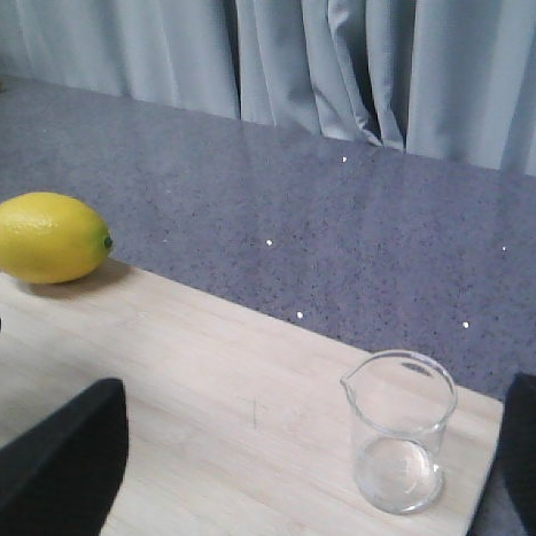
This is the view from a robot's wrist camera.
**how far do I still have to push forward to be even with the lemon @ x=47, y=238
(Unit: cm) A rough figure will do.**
About 27 centimetres

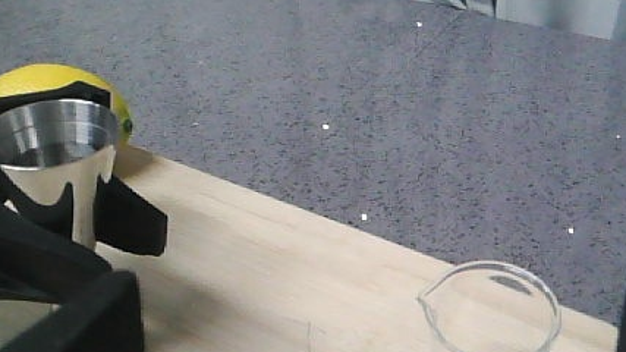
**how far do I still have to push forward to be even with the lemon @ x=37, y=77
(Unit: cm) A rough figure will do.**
About 29 centimetres

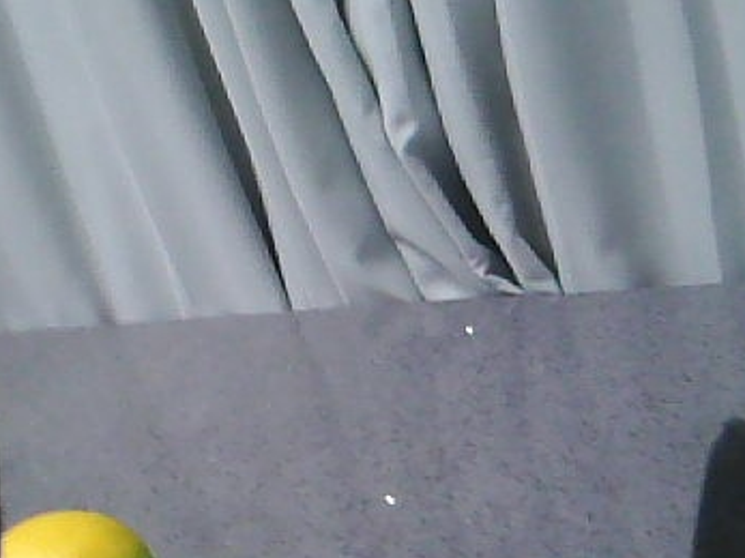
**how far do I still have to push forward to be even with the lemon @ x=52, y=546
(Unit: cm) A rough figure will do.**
About 29 centimetres

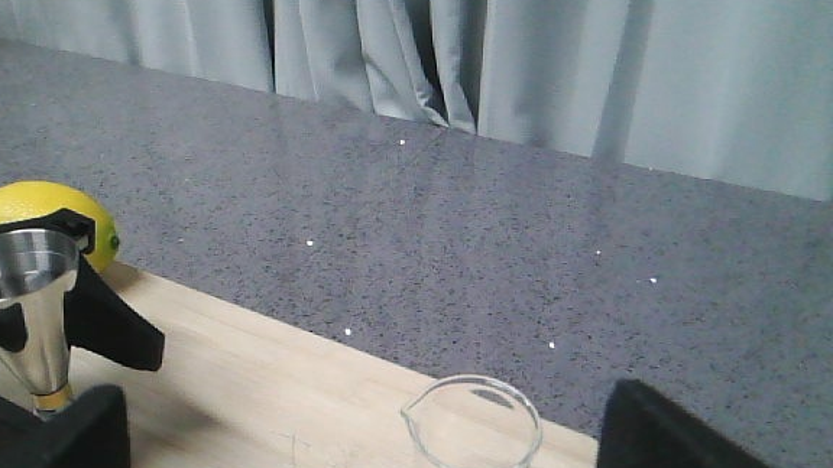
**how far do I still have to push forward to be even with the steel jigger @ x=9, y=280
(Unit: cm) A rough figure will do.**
About 15 centimetres

